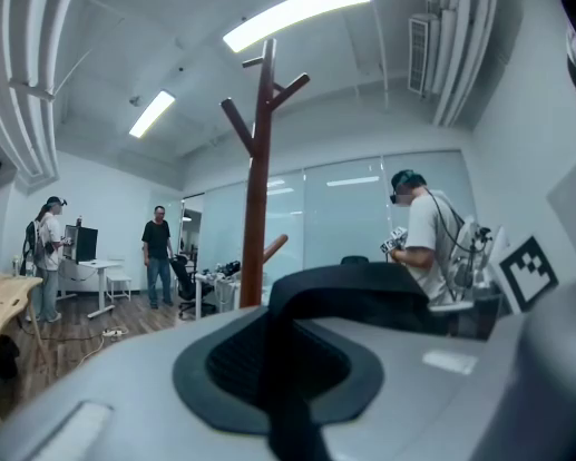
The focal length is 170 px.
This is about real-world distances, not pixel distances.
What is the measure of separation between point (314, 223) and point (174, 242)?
3438 mm

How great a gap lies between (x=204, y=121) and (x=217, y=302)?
3430 millimetres

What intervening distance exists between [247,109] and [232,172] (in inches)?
48.28

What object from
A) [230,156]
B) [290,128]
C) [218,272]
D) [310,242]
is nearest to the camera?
[218,272]

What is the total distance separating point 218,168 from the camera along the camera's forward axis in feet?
10.969

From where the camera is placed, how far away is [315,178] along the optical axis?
244.5 cm

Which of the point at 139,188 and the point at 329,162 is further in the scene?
the point at 139,188

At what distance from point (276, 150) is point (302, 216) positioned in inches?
51.35

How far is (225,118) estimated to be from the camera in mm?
2626

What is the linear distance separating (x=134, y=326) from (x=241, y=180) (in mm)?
2975

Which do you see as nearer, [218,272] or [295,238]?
[218,272]

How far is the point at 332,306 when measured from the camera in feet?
0.336

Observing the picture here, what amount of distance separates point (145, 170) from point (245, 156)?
95.64 inches

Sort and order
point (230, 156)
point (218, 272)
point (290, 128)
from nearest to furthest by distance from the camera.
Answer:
point (218, 272), point (290, 128), point (230, 156)

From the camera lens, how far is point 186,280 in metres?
2.373

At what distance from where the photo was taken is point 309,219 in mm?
2385

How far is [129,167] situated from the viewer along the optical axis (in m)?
2.600

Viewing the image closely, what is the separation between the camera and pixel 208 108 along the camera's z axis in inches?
91.16

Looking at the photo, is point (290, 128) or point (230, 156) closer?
point (290, 128)

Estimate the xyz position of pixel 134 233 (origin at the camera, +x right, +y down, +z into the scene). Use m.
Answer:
(-3.250, 0.075, 2.735)

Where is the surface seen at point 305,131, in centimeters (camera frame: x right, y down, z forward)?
(32.7, -165.9, 260.2)

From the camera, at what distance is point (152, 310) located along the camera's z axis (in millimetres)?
2250

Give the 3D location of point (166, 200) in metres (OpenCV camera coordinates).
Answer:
(-2.943, -0.723, 3.448)
